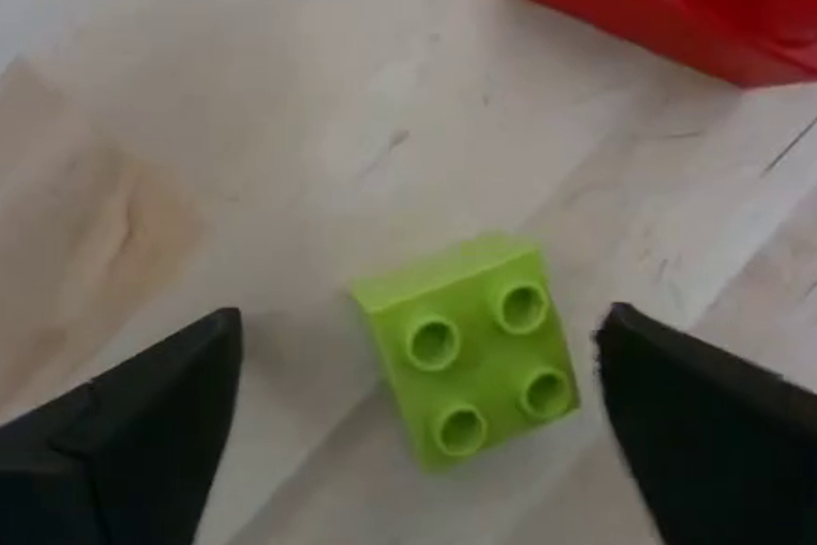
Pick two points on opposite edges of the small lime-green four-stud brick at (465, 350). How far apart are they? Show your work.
True size: about 3.1 cm
Edge pixels: (387, 381), (556, 316)
Size in the image = sqrt((556 - 387)^2 + (381 - 316)^2) = 181 px
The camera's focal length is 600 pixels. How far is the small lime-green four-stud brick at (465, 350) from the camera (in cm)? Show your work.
Depth = focal length * true size / size in the image = 600 * 3.1 / 181 = 10.3 cm
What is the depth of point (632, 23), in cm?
11.4
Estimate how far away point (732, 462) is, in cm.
7.0
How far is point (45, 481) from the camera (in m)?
0.05
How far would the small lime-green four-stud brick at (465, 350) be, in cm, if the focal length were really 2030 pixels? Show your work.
Depth = focal length * true size / size in the image = 2030 * 3.1 / 181 = 34.8 cm
